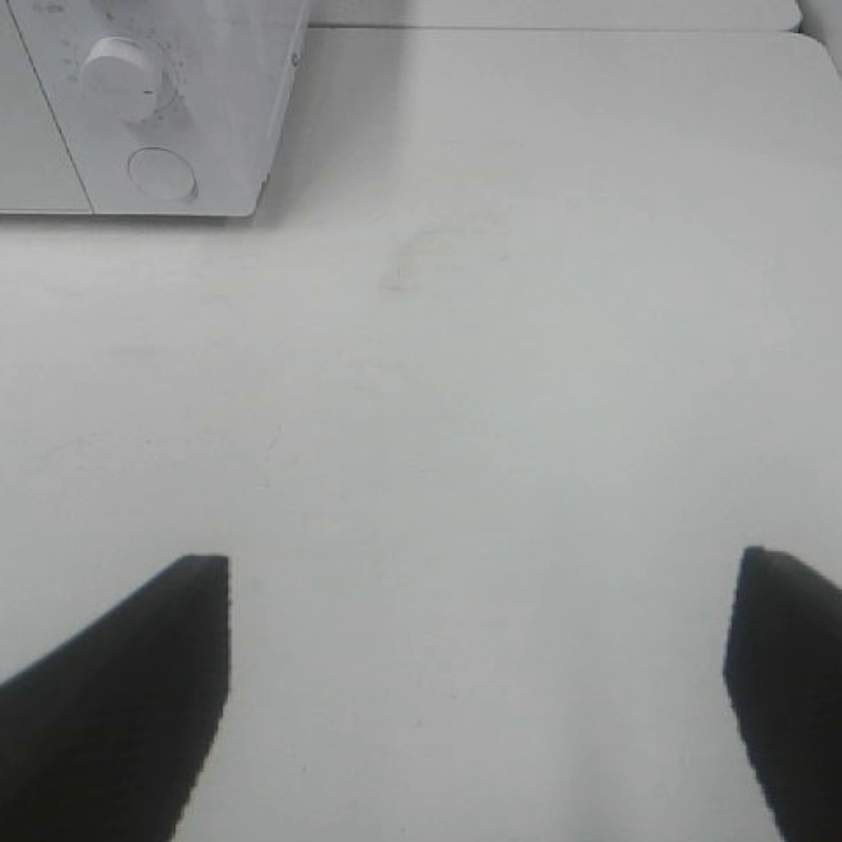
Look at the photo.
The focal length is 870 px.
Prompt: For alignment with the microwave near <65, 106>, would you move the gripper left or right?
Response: Left.

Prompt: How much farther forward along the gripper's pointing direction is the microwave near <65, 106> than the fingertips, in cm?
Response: 38.0cm.

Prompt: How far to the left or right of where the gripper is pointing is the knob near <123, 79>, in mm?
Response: Left: 165mm.

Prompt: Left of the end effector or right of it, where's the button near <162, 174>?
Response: Left.

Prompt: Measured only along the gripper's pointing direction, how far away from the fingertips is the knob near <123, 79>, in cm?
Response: 35.3cm.

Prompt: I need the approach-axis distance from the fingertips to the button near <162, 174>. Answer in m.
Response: 0.400m.

